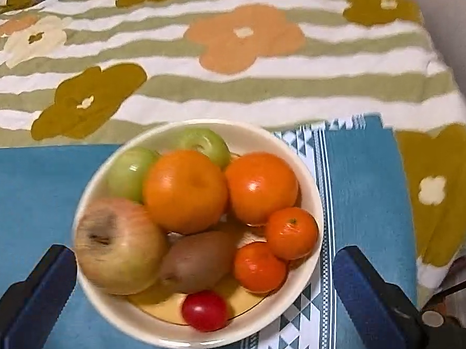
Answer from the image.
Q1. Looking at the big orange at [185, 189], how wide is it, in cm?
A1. about 5.8 cm

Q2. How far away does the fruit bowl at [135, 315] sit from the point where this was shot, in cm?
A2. about 21.7 cm

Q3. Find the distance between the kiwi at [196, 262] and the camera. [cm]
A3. about 19.1 cm

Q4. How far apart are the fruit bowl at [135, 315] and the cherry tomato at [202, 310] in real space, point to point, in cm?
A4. about 5.4 cm

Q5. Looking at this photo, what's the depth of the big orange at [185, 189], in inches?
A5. about 8.1 in

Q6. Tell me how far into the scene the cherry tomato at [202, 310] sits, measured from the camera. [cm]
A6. about 20.0 cm

